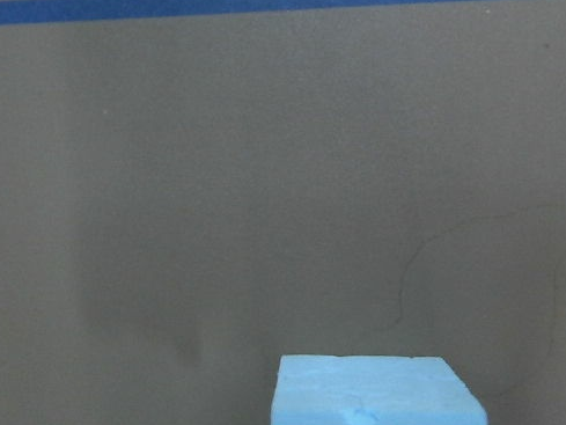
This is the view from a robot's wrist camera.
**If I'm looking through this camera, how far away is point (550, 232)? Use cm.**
20.5

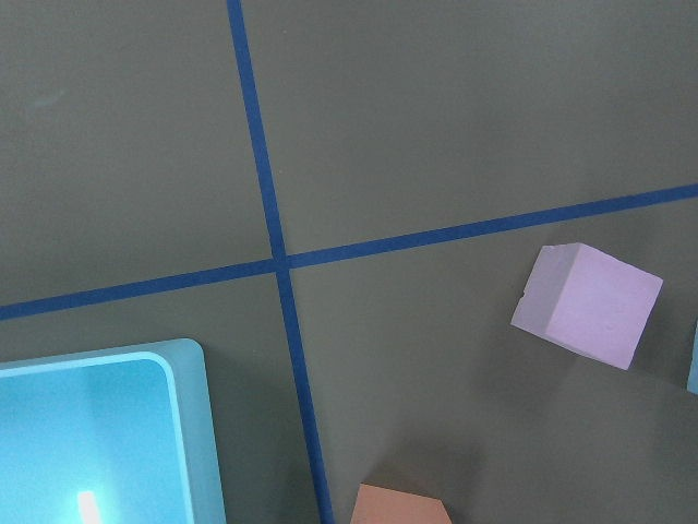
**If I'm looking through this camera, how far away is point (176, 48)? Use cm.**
36.2

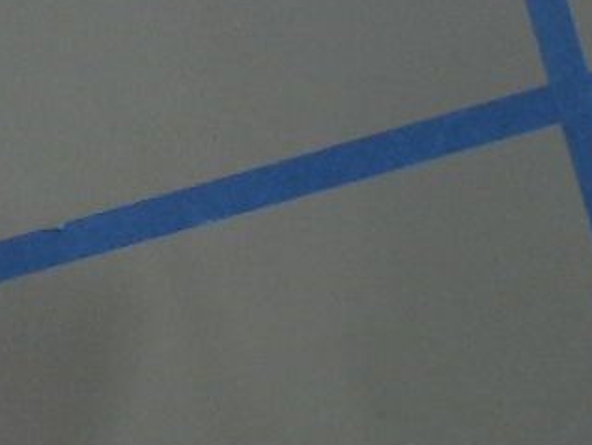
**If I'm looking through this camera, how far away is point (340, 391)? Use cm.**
21.1

